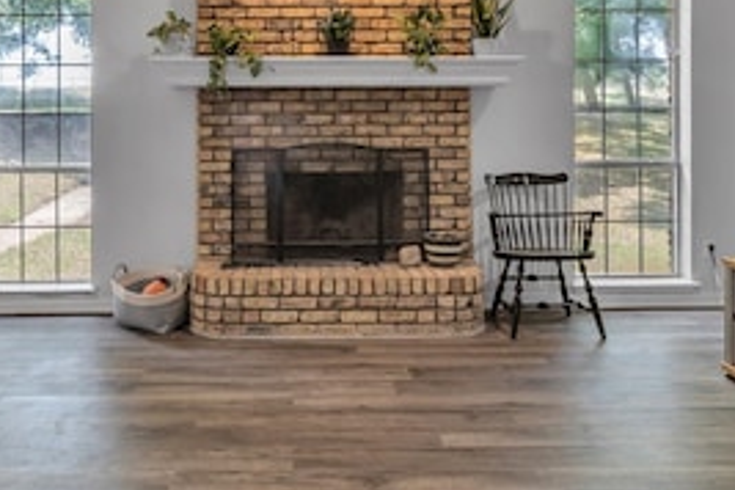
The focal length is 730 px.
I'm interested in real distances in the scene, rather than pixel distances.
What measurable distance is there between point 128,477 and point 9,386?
105 cm

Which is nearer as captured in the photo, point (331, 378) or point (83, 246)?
point (331, 378)

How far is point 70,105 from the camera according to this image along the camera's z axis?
4208 mm

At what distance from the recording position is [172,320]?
156 inches

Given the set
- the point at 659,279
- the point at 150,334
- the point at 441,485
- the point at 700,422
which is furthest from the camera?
the point at 659,279

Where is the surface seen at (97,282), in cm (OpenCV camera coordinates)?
(-160, 20, 427)

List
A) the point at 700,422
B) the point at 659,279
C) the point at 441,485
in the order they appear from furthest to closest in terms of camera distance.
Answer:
the point at 659,279 → the point at 700,422 → the point at 441,485

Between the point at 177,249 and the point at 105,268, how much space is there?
0.43 m

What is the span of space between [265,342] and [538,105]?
208 centimetres

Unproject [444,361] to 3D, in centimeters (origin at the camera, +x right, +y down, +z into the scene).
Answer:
(34, 51, 361)

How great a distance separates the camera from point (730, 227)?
180 inches

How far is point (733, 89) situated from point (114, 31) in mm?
3668

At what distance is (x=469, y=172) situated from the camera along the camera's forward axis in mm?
4335

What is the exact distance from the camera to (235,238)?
13.9 ft

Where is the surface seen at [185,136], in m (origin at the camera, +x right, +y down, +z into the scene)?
(-1.08, -0.65, 4.19)

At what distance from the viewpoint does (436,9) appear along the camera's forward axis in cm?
410

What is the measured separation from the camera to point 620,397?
3221mm

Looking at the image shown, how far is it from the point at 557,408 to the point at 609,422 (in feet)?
0.64

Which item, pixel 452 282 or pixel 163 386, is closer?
pixel 163 386

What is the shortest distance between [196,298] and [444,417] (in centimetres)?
159

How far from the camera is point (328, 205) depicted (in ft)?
14.0

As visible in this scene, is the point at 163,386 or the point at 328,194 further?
the point at 328,194

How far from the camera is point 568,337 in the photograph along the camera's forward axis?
403 cm
